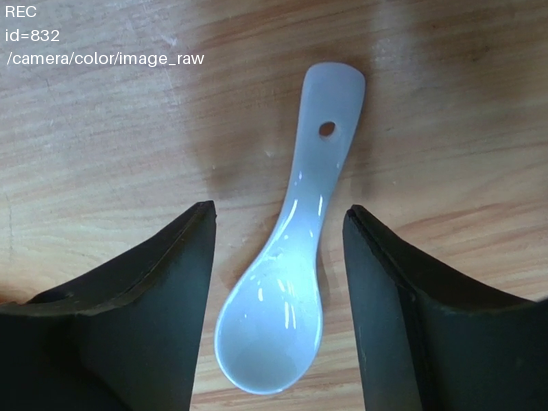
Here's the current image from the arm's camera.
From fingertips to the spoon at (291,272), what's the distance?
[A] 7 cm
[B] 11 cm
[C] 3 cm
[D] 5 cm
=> [C]
